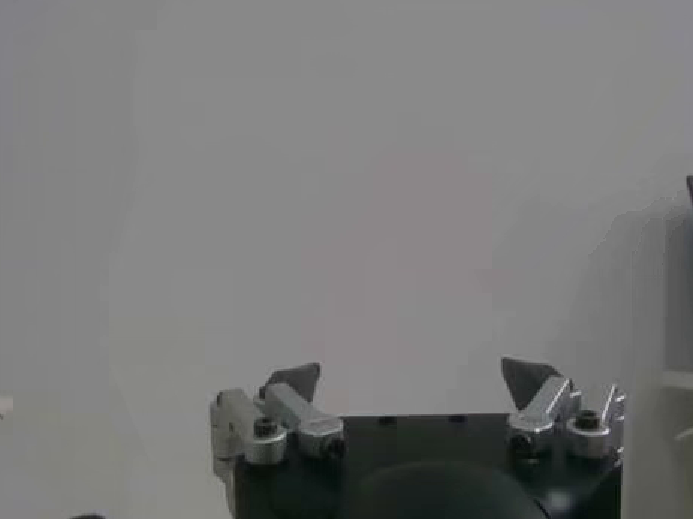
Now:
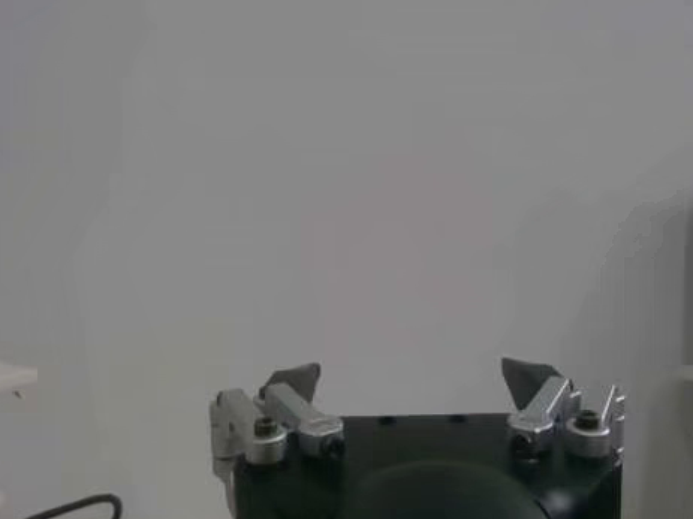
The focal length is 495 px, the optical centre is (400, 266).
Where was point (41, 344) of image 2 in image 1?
[22, 363]
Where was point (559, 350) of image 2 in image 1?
[546, 354]
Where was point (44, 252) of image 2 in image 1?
[25, 270]
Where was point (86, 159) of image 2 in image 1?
[66, 177]
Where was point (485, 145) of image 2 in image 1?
[466, 157]
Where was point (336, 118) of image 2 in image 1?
[317, 133]
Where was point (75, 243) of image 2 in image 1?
[56, 261]
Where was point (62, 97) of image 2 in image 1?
[41, 116]
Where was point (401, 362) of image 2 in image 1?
[386, 374]
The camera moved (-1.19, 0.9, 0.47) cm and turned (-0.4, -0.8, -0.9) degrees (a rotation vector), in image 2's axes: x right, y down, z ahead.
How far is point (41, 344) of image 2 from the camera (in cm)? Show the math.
In image 1: (22, 363)
Lens distortion: small
Without the rotation = (22, 363) rotated by (0.4, 0.8, 0.9) degrees = (32, 353)
Shift in x = 32 − 41 = -9 px, too small to triangulate
Depth by eye ≈ 46.5 cm
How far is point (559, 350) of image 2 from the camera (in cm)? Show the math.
In image 1: (546, 354)
Lens distortion: small
Without the rotation = (546, 354) rotated by (0.4, 0.8, 0.9) degrees = (552, 353)
Shift in x = 552 − 559 = -7 px, too small to triangulate
Depth by eye ≈ 58.8 cm
